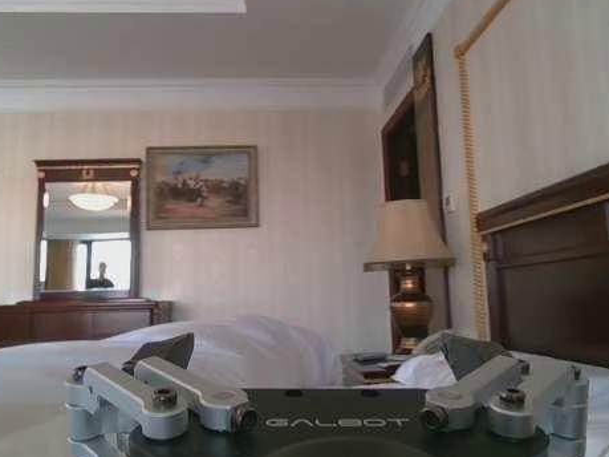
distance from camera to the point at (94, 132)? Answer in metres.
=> 3.679 metres
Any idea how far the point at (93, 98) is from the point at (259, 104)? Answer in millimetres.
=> 1196 millimetres
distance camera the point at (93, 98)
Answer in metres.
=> 3.704 metres
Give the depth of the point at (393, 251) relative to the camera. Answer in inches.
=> 93.3 inches
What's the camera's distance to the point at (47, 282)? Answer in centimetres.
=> 348.0 centimetres
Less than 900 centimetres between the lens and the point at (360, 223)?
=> yep
